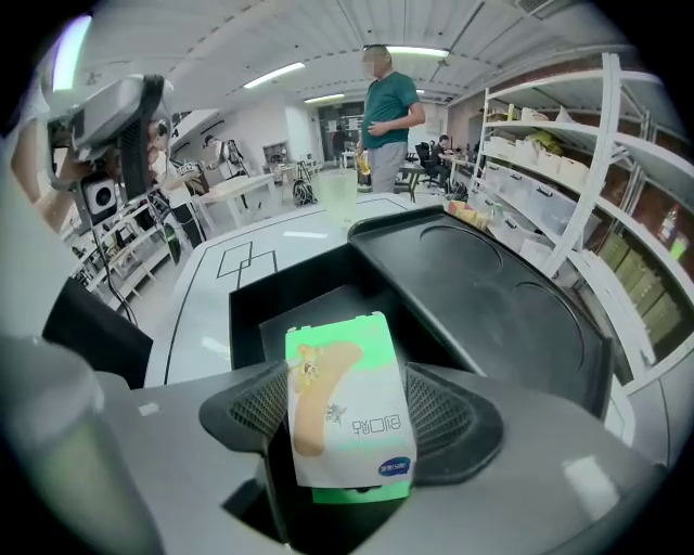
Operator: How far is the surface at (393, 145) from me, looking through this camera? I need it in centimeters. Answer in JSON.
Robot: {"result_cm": 99.6}
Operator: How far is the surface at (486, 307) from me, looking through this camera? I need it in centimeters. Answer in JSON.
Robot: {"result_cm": 9.4}
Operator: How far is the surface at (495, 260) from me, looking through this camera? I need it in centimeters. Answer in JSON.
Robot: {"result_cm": 12.7}
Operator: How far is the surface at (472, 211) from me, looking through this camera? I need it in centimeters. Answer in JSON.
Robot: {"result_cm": 182.5}
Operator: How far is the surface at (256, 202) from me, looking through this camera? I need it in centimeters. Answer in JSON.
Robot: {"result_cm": 302.1}
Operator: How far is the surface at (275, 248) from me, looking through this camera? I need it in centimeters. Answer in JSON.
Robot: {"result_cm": 29.3}
